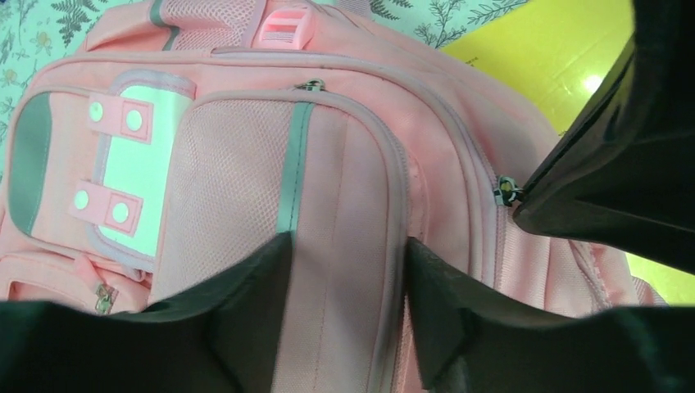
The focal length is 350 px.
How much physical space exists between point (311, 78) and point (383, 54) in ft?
0.137

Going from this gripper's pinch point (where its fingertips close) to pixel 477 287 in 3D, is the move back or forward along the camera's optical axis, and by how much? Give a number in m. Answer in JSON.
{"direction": "back", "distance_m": 0.059}

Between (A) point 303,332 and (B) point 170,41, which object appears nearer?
(A) point 303,332

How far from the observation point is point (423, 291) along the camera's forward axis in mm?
109

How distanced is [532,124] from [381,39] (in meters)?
0.089

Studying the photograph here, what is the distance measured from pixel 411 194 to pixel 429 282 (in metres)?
0.047

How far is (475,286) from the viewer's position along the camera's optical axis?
0.299ft

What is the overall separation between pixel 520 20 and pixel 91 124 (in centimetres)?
27.1

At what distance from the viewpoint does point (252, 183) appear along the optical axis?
0.148m

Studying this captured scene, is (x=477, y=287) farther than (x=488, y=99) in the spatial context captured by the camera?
No

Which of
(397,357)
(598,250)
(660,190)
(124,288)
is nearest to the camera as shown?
(660,190)

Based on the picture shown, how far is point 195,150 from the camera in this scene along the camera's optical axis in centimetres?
15.9

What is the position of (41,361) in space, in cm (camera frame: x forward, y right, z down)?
(3.6, -3.2, 1.7)

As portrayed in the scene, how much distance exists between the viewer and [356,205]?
136mm

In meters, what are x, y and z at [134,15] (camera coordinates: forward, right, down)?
(0.210, -0.130, -0.111)

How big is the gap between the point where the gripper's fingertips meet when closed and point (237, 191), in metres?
0.051

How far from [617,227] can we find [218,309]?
115 millimetres

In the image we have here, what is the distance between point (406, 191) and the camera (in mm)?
136

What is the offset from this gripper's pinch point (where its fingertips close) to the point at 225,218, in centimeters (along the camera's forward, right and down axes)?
(0.2, -5.1, -1.1)

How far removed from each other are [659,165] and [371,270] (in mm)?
89

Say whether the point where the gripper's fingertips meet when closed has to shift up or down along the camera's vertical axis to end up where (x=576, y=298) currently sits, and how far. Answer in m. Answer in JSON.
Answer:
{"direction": "down", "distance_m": 0.024}

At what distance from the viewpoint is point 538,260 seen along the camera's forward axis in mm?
147

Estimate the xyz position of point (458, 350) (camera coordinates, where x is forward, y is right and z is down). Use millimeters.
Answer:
(73, 23, 31)

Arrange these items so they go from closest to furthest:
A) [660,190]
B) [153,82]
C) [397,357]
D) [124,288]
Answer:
[660,190]
[397,357]
[153,82]
[124,288]

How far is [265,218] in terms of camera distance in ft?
0.477

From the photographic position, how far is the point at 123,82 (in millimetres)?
198

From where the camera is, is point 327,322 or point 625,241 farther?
point 327,322
